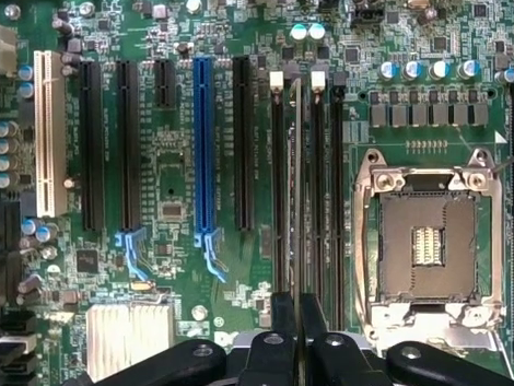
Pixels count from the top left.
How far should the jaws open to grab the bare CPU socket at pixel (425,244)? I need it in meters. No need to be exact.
0.05 m
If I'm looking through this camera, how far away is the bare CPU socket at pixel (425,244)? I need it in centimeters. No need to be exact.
22 cm
